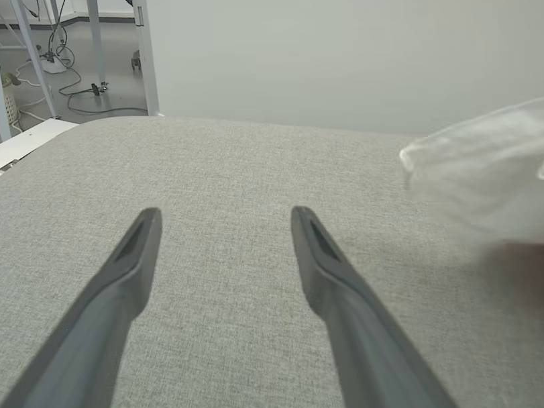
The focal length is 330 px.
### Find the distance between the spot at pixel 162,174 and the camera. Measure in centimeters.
30.6 cm

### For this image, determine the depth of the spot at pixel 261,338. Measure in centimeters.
19.0 cm

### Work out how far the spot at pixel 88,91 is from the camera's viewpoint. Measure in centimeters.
142.2 cm

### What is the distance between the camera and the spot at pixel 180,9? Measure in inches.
22.1 in

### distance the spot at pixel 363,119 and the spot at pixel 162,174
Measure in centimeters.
46.0 cm

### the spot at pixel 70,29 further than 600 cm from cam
no

